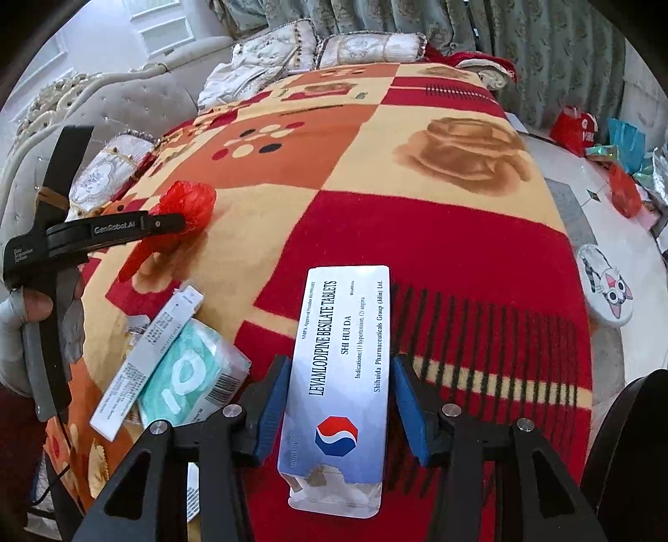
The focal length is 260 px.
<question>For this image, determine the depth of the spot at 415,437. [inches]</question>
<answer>around 2.9 in</answer>
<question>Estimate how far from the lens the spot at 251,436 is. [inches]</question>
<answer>around 2.7 in</answer>
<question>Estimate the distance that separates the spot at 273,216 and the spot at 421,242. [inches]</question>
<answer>around 5.0 in</answer>
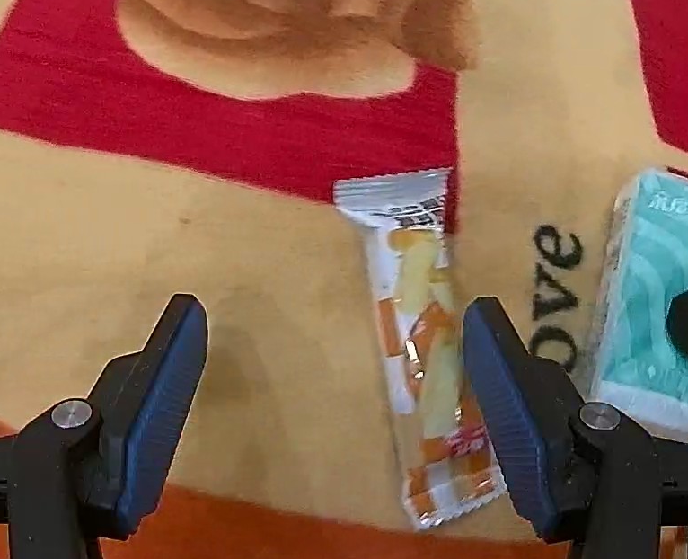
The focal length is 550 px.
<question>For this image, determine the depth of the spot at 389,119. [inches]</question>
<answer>around 6.3 in</answer>
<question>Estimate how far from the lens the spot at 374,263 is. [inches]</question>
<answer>around 5.3 in</answer>
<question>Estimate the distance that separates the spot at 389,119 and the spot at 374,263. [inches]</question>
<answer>around 2.0 in</answer>
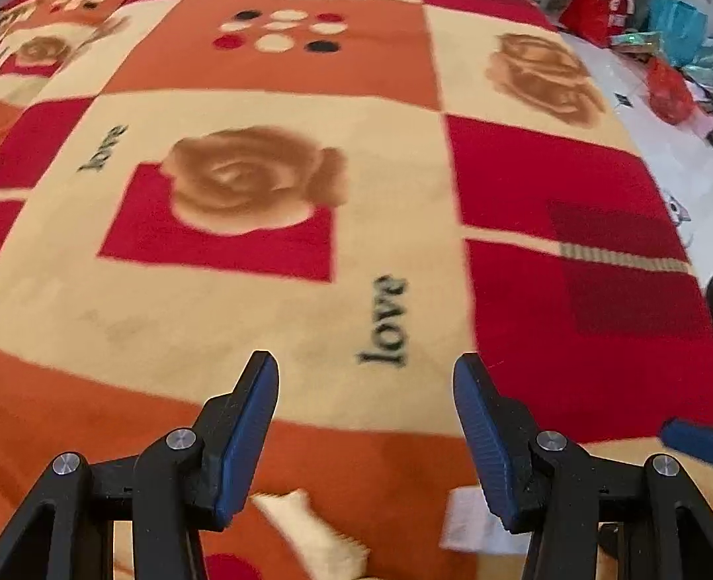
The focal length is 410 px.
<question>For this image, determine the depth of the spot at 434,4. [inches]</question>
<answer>around 17.6 in</answer>
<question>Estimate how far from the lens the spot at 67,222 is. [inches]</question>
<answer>around 9.6 in</answer>
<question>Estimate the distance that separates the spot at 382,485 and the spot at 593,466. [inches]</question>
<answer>around 5.3 in</answer>
